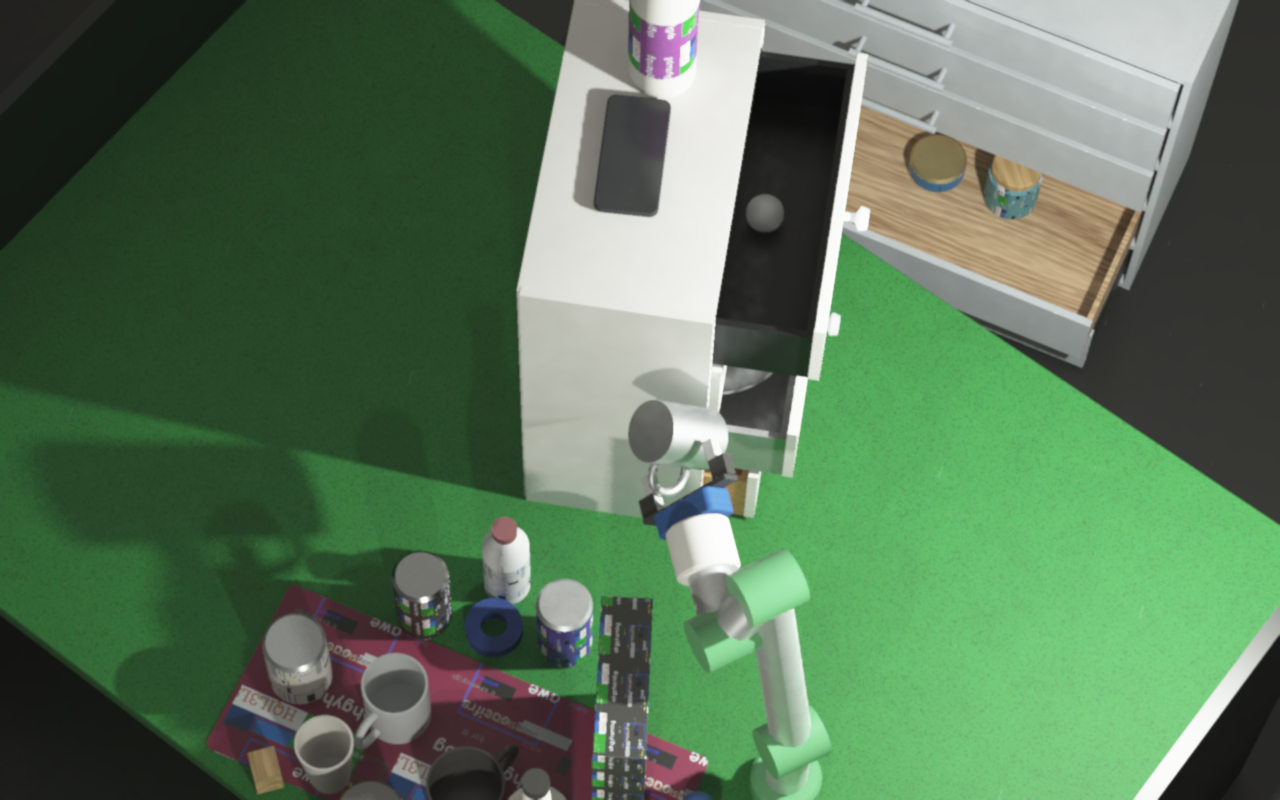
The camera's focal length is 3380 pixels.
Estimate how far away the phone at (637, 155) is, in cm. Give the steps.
Real size ≈ 7.0 cm
Edge pixels: (600, 151), (664, 159)
Size in the image = sqrt((664 - 600)^2 + (159 - 151)^2) = 64 px
Distance from the camera = focal length * real size / size in the image = 3380 * 7.0 / 64 = 369.7 cm
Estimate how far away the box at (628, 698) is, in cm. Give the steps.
Real size ≈ 5.7 cm
Edge pixels: (596, 697), (648, 700)
Size in the image = sqrt((648 - 596)^2 + (700 - 697)^2) = 52 px
Distance from the camera = focal length * real size / size in the image = 3380 * 5.7 / 52 = 370.5 cm
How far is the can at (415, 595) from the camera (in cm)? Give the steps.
Real size ≈ 6.4 cm
Edge pixels: (395, 598), (449, 592)
Size in the image = sqrt((449 - 395)^2 + (598 - 592)^2) = 54 px
Distance from the camera = focal length * real size / size in the image = 3380 * 6.4 / 54 = 400.6 cm
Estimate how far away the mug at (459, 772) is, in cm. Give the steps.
Real size ≈ 8.7 cm
Edge pixels: (428, 772), (503, 772)
Size in the image = 503 - 428 = 75 px
Distance from the camera = focal length * real size / size in the image = 3380 * 8.7 / 75 = 392.1 cm
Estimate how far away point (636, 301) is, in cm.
364.2
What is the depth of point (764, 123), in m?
3.891
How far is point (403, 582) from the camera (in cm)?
393.4
